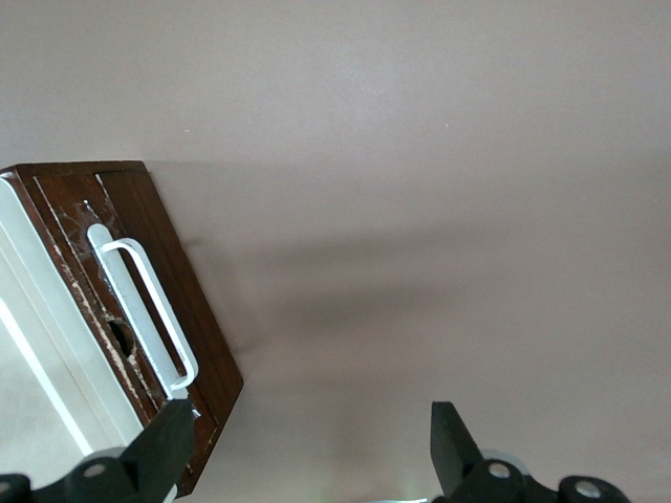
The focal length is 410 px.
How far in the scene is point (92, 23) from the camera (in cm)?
48.9

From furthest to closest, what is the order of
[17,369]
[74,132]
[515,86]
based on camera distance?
[74,132] → [515,86] → [17,369]

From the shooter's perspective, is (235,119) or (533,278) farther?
(533,278)

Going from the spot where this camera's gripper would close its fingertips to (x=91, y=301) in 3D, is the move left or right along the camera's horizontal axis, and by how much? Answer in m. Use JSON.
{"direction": "left", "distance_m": 0.208}

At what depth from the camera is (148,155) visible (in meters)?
0.53

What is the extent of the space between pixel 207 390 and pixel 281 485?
0.29 meters

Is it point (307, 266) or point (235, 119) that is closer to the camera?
point (235, 119)

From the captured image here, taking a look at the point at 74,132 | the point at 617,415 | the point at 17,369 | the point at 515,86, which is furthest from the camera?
the point at 617,415

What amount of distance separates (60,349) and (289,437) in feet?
1.38

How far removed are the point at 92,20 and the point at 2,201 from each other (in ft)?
0.96

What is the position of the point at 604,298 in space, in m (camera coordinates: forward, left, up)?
(0.568, -0.374, -0.058)

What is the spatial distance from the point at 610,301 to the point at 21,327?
675 mm

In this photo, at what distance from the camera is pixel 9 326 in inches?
11.62

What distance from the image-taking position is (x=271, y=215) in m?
0.55

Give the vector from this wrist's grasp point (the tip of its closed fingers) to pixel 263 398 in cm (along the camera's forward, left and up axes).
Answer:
(47.6, 10.6, -17.1)

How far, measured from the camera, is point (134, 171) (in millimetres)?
507

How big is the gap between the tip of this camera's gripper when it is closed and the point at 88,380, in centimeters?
27.5

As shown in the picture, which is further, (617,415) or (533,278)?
(617,415)

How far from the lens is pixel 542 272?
0.56 meters

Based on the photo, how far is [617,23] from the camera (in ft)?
1.54

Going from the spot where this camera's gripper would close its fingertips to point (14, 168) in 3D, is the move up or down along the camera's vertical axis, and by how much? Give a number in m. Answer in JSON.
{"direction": "up", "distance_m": 0.124}

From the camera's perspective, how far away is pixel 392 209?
0.54 m

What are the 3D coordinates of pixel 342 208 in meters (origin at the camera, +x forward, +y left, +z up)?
(0.545, -0.005, 0.066)

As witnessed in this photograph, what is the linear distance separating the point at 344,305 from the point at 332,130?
0.792ft

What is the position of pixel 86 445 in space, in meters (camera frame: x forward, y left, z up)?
(0.323, 0.202, -0.151)

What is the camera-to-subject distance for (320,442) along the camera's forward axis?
0.66 meters

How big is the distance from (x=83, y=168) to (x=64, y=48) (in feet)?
0.67
